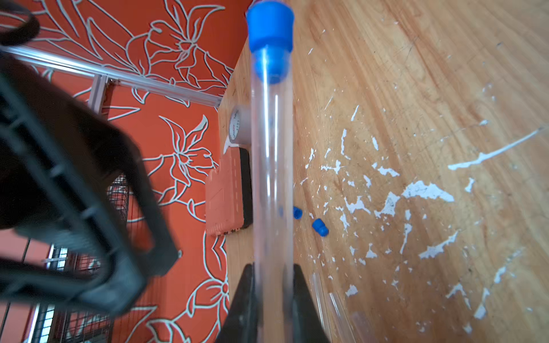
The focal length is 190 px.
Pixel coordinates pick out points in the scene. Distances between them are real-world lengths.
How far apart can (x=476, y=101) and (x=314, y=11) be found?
0.903ft

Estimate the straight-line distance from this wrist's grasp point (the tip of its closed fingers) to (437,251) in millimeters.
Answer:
152

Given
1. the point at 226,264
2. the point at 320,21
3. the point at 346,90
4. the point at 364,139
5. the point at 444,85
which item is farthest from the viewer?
the point at 226,264

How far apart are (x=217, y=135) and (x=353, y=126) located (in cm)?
69.4

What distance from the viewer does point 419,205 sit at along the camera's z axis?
17.5cm

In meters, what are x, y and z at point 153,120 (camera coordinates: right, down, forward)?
(-0.464, -0.159, 0.715)

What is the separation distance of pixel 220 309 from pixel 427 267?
607 millimetres

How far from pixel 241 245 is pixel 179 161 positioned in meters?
0.385

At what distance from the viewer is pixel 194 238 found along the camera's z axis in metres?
0.625

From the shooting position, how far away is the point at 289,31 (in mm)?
65

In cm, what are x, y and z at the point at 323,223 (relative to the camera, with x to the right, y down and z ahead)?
(6.3, 7.4, 26.8)

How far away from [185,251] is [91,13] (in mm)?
688

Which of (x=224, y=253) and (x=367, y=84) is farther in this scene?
(x=224, y=253)

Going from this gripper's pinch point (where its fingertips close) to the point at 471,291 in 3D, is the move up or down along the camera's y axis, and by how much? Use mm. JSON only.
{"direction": "down", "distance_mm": 38}

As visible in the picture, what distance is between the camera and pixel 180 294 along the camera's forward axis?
0.548 meters

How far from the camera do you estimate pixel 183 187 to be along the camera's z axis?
0.673m

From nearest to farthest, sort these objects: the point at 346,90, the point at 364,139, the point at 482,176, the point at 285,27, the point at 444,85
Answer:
the point at 285,27 < the point at 482,176 < the point at 444,85 < the point at 364,139 < the point at 346,90

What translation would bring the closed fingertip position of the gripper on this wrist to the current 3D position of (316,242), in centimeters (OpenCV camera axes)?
(5.7, 5.5, 18.7)

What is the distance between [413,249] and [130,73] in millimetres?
931

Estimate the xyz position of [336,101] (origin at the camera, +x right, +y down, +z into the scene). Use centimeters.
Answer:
(8.2, -8.3, 26.7)

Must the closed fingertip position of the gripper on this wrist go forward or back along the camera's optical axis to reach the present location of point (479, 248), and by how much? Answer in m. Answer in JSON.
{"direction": "forward", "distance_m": 0.046}

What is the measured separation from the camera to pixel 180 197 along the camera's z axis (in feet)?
2.148

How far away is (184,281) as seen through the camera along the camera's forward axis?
56.5cm

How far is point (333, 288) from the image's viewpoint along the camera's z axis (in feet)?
0.826

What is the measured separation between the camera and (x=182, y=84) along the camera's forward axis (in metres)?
0.790

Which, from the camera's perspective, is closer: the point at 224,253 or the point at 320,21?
the point at 320,21

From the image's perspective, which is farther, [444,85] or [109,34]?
[109,34]
